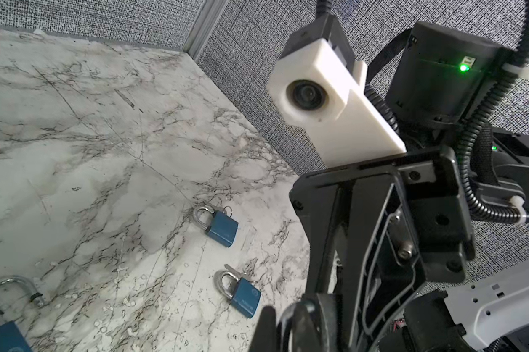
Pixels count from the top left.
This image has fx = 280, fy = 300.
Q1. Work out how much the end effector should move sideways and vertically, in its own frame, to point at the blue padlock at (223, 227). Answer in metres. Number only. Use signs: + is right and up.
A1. (-0.081, -0.180)

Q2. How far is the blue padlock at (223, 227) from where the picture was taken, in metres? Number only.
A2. 0.416

